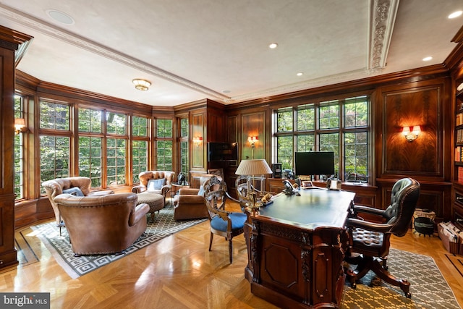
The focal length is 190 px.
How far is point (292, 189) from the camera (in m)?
2.84
